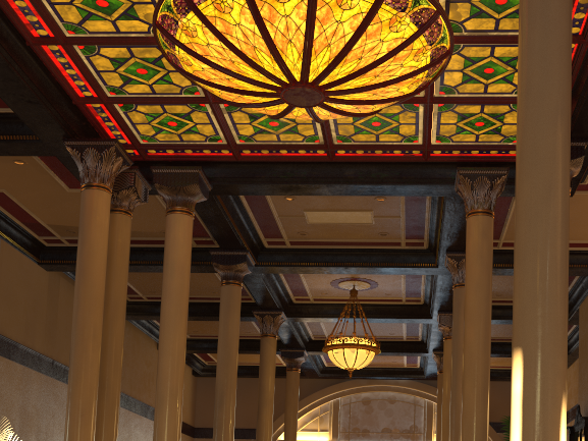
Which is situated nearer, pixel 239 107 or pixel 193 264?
pixel 239 107

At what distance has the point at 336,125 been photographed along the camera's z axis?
1145 centimetres

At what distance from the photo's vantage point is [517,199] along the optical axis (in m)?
5.85

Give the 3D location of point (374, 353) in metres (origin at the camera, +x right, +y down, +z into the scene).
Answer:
(1.60, 2.59, 17.53)

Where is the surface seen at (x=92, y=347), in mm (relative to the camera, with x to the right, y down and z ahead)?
(-2417, 1521, 10833)

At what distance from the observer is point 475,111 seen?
10876 millimetres

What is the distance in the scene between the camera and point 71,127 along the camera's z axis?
37.6 ft

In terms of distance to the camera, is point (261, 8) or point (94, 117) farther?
point (94, 117)

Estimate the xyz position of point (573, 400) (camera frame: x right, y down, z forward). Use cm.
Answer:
(754, 469, 2302)

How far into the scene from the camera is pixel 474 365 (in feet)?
35.9

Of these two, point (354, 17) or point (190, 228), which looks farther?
point (190, 228)

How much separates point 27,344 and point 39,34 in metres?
7.61

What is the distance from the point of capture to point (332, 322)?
65.7 ft

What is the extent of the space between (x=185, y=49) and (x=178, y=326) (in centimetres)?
374

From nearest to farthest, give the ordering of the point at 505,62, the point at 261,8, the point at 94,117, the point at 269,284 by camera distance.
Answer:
the point at 261,8 < the point at 505,62 < the point at 94,117 < the point at 269,284

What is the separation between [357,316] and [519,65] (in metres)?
13.7

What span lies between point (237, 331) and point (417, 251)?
343 cm

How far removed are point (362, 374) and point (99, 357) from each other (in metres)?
16.6

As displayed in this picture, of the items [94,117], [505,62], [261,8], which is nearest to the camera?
[261,8]

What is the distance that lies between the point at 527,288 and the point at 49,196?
402 inches

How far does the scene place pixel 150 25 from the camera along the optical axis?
380 inches

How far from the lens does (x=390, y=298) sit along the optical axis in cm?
1896

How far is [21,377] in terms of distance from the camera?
1575 centimetres
